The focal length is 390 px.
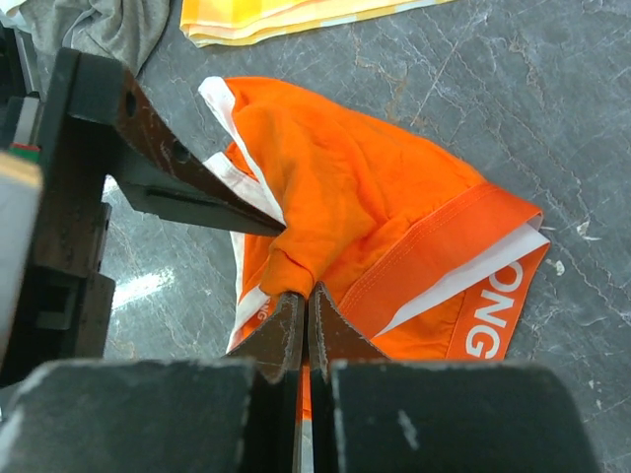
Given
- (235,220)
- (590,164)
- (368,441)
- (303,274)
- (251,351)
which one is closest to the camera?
(368,441)

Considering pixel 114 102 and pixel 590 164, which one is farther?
pixel 590 164

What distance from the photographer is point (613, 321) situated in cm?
20.6

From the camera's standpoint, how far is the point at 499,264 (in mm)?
203

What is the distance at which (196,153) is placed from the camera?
1.005ft

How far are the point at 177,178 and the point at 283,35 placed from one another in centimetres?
19.5

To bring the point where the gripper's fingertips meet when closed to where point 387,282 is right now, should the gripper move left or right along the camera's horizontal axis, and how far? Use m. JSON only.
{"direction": "right", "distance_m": 0.037}

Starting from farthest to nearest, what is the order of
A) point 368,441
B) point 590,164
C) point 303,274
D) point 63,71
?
1. point 590,164
2. point 303,274
3. point 63,71
4. point 368,441

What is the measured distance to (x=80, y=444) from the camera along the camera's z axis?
0.030 m

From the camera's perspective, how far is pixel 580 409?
0.683 feet

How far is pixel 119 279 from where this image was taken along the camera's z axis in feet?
1.061

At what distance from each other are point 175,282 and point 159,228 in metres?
0.047

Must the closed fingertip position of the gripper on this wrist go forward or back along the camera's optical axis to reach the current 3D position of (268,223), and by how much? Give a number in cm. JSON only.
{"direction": "forward", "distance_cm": 4.2}

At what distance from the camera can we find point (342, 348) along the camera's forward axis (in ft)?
0.276

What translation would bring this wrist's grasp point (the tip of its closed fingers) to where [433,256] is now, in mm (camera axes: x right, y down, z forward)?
(61, -11, 41)

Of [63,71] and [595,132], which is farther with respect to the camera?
[595,132]

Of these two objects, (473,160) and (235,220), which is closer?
(235,220)

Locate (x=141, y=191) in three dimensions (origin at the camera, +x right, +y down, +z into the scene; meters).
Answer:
(-0.072, -0.019, 0.161)

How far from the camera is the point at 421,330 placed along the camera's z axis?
0.744 ft

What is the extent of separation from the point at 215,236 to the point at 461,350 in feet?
0.617

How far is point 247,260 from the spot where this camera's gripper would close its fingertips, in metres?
0.131

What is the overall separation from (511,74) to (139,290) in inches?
12.23

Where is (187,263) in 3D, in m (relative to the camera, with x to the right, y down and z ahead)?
(-0.098, 0.020, 0.301)

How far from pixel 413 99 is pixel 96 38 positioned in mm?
258

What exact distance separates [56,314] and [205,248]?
0.543 ft

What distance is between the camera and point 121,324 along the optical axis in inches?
12.56

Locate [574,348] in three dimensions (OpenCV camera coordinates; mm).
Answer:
(144, 61, 211)
